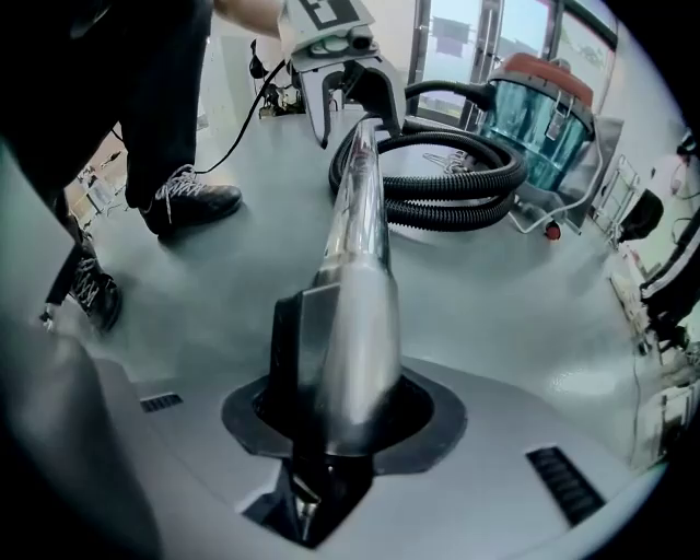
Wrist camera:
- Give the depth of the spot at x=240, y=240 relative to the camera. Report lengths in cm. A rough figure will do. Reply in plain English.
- Maybe 25 centimeters.
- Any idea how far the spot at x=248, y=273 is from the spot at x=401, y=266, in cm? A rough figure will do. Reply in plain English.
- It comes to 21 centimeters.
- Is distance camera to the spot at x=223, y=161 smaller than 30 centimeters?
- nope
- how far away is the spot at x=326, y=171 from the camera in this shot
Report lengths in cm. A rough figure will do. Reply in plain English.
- Roughly 39 centimeters.
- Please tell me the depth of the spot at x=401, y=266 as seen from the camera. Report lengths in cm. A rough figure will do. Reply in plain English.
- 22 centimeters from the camera.
